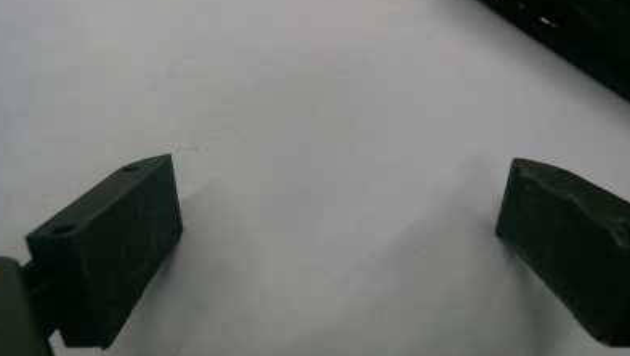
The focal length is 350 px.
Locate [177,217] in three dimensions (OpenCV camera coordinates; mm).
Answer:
(-35, 10, 87)

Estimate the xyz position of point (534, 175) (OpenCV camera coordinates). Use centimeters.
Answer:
(5.0, -0.1, 7.8)

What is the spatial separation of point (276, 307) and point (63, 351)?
4.8 centimetres

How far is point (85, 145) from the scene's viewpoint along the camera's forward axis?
10.1 centimetres

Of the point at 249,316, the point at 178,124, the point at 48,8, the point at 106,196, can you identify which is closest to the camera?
the point at 106,196

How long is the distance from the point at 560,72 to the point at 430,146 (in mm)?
65

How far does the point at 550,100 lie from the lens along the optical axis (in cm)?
12.4

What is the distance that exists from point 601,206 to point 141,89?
13.2 centimetres

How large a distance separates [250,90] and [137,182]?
59 millimetres

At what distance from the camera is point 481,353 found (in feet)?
0.28

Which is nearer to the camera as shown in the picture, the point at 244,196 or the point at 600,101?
the point at 244,196

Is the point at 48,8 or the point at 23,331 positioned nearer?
the point at 23,331

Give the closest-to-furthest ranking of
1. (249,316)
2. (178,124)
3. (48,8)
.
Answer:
(249,316) → (178,124) → (48,8)

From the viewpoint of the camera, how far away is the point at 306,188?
105 millimetres

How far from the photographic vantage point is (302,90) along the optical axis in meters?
0.12

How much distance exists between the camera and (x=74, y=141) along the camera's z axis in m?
0.10

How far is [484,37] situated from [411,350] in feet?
0.39

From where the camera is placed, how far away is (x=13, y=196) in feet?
0.34

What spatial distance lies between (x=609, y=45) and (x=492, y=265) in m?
0.10

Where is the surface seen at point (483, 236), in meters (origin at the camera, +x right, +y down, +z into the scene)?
(0.047, 0.016, 0.096)

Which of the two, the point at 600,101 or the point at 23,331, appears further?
the point at 600,101

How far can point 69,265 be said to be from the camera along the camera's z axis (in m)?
0.06

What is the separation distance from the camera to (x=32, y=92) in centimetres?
11.9
